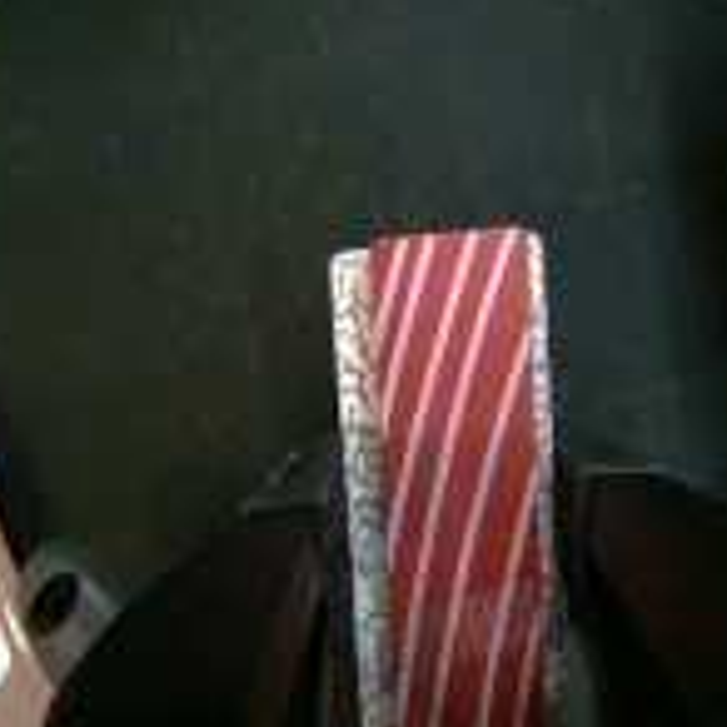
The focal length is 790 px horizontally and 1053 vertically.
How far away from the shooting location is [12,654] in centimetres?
20.4

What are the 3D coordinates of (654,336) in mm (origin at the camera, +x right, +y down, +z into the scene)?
(78, -5, 204)

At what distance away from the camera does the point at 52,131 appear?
21.0cm

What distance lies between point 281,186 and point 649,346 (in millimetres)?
103

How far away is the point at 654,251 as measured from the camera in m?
0.205

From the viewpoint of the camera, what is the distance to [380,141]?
20.9cm

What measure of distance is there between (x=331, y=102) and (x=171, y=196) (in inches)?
1.81

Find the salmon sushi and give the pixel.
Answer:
(445, 435)

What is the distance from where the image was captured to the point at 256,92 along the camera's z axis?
210mm

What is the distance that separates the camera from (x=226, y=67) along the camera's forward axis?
211mm

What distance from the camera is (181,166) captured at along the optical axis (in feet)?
0.685

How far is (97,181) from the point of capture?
210 millimetres

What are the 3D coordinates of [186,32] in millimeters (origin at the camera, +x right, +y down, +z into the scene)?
(-47, -66, 212)

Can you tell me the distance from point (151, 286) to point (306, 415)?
4.8cm

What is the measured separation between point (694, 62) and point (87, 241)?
0.166 m
